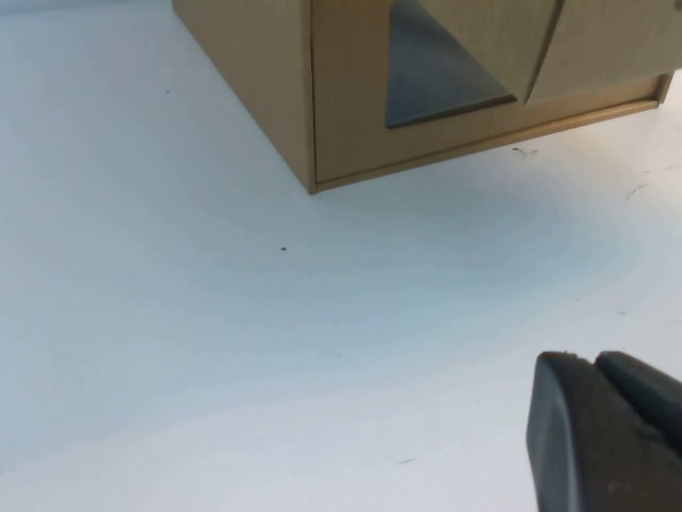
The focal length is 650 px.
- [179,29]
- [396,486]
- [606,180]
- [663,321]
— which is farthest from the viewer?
[179,29]

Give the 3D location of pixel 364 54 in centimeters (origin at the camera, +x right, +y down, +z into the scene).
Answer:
(1.2, -11.3, 35.5)

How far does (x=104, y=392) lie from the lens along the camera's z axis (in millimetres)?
288

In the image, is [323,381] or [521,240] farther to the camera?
[521,240]

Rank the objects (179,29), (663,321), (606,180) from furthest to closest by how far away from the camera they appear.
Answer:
(179,29) > (606,180) > (663,321)

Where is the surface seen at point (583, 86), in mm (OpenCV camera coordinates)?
(104, -76, 283)

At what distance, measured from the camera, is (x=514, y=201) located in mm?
393

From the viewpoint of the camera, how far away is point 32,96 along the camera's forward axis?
521 mm

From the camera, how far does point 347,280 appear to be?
34.2cm

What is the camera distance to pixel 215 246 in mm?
366

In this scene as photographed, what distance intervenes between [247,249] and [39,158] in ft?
0.609

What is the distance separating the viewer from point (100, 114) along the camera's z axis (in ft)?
1.620

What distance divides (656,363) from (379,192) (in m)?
0.184

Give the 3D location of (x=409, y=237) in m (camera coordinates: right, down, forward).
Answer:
(0.038, -0.014, 0.368)

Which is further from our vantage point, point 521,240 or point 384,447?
point 521,240

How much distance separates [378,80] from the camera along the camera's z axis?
369 mm

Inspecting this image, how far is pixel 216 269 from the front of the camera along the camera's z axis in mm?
351

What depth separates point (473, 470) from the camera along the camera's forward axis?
255 mm

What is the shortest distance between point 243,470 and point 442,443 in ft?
0.264

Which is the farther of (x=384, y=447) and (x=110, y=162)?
(x=110, y=162)

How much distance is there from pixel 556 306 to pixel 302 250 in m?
0.138

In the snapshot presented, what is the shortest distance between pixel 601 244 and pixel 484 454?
0.157m

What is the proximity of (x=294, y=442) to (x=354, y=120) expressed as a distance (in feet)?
0.641
